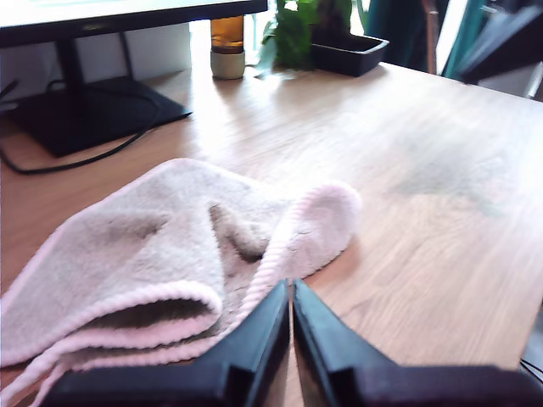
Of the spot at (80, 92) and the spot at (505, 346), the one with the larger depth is the spot at (80, 92).
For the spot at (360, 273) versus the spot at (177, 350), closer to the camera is the spot at (177, 350).
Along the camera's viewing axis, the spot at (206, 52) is 0.662 meters out.
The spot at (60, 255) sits 0.292 meters from the camera.
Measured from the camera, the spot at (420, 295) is 0.281 meters away.
